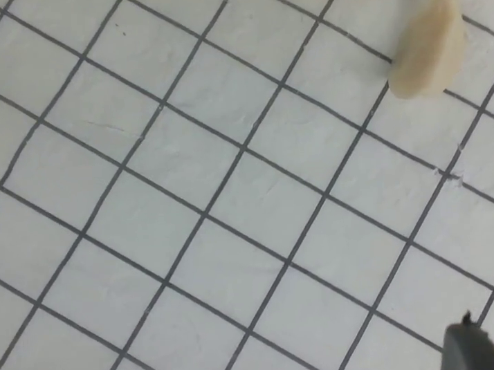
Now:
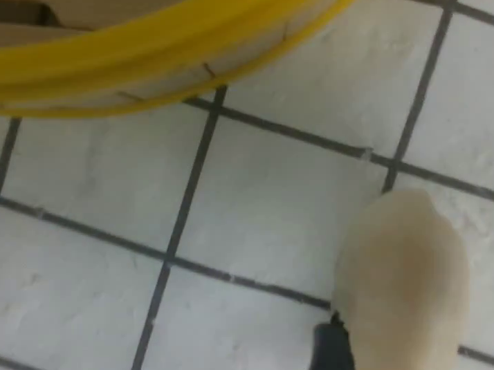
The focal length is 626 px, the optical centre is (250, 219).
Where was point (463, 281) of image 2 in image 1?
[458, 57]
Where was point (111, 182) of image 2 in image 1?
out of view
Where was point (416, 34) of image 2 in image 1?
out of view
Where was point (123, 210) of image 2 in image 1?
out of view
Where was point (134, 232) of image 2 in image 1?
[299, 3]
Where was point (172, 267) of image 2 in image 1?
[315, 23]
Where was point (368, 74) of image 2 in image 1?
out of view
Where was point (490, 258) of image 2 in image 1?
[472, 53]
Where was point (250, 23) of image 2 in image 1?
out of view
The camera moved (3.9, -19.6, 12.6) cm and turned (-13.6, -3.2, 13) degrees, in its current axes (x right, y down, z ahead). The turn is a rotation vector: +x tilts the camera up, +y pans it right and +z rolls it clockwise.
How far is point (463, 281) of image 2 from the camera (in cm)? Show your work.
Match in image 1: (458, 57)
Lens distortion: small
With the camera's turn undone = (458, 57) rotated by (13.6, 3.2, -13) degrees = (457, -174)
Disparity in y = -174 − 281 = -455 px
Pixels from centre = -174 − 219 = -393 px
Depth = (focal length × move down − pixels from centre × move ahead) ÷ disparity = (626 × (-19.6) − (-393) × 12.6) ÷ (-455) = (-12269.6 − (-4951.8)) ÷ (-455) = -7317.8 ÷ (-455) = 16.1 cm
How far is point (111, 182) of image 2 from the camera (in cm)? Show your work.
Match in image 1: out of view, so can't triangulate
Depth ≈ 16.7 cm
